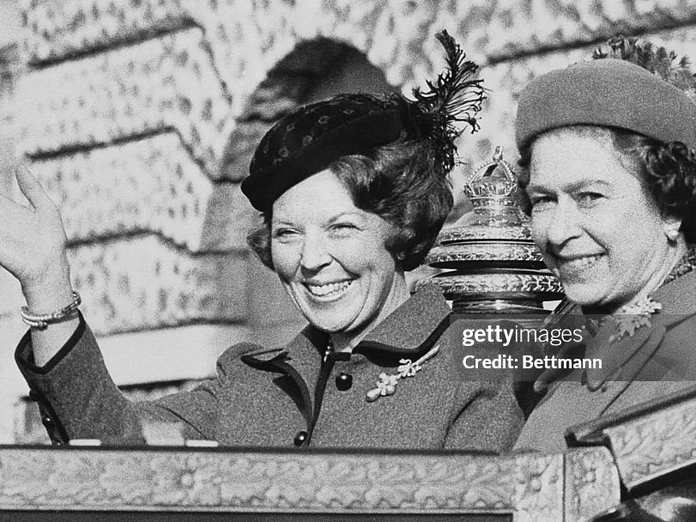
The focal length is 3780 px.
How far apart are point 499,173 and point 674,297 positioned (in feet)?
6.18

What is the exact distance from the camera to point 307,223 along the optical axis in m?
5.21

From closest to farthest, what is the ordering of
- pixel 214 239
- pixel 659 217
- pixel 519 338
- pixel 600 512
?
pixel 600 512
pixel 659 217
pixel 519 338
pixel 214 239

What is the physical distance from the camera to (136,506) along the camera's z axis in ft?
12.9

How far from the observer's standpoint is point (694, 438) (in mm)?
3604

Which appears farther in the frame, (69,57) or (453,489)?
(69,57)

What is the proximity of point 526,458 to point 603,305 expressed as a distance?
903mm

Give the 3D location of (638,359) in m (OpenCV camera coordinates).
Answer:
(0.35, 0.12, 4.55)

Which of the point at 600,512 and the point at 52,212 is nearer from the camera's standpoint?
the point at 600,512

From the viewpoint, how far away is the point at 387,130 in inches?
212

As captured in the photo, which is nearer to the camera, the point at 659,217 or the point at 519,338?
the point at 659,217

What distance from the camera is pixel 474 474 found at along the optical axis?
3.88 metres

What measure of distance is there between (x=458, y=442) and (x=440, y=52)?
558 cm

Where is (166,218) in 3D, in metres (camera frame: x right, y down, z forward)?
(-0.61, -0.14, 12.82)

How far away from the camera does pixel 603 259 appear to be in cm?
465

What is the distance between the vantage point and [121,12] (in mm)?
13316

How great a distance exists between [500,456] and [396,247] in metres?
1.50

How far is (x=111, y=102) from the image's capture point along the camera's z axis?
13.3 m

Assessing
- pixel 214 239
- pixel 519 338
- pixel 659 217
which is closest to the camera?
pixel 659 217

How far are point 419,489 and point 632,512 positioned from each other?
30cm

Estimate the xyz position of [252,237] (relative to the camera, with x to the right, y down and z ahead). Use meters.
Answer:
(-0.14, -0.03, 5.56)

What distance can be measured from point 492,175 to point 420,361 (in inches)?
48.0

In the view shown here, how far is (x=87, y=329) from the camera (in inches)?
200
